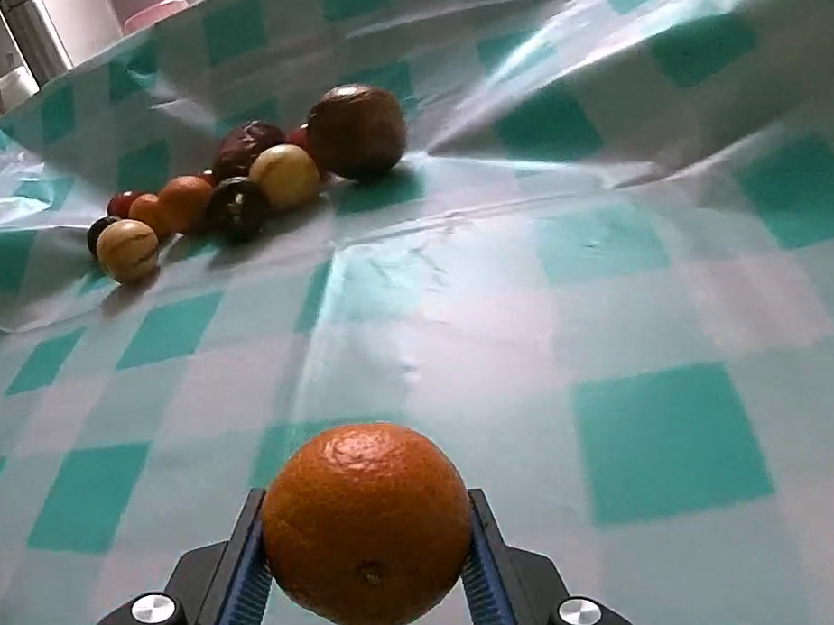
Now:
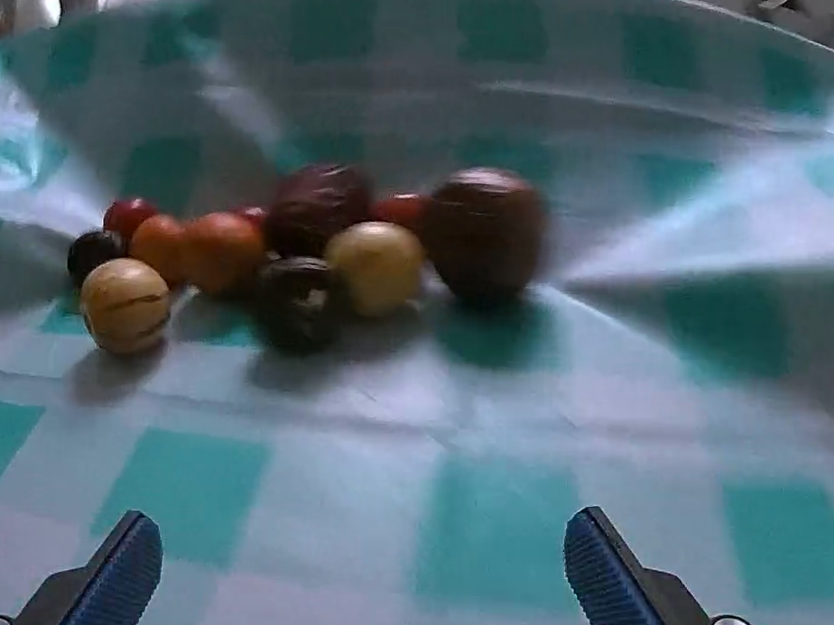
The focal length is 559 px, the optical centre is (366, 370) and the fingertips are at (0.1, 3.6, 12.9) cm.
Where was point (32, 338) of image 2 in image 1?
[74, 299]
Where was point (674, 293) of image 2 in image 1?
[499, 122]
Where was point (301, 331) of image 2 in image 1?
[236, 224]
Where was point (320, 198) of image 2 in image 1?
[243, 145]
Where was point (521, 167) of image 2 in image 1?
[388, 81]
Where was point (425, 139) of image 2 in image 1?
[318, 87]
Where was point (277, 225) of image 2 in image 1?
[219, 172]
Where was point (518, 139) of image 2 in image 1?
[387, 63]
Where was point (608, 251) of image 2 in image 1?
[459, 116]
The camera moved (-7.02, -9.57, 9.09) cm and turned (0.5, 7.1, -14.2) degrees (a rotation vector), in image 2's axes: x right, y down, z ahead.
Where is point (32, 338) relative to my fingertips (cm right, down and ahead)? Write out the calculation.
Same point in image 1: (74, 299)
Lens distortion: too large to triangulate
Depth ≈ 27.8 cm
Right of the camera ≈ -19.1 cm
Down from the camera ≈ -1.8 cm
Offset = (right, down, depth) - fingertips = (-19.1, -1.8, 27.8) - (0.1, 3.6, 12.9) = (-19.2, -5.4, 14.9) cm
Between the fingers? no
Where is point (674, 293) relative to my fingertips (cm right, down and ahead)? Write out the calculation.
Same point in image 1: (499, 122)
Lens distortion: too large to triangulate
Depth ≈ 24.5 cm
Right of the camera ≈ 15.3 cm
Down from the camera ≈ -3.8 cm
Offset = (right, down, depth) - fingertips = (15.3, -3.8, 24.5) - (0.1, 3.6, 12.9) = (15.2, -7.4, 11.6) cm
Between the fingers? no
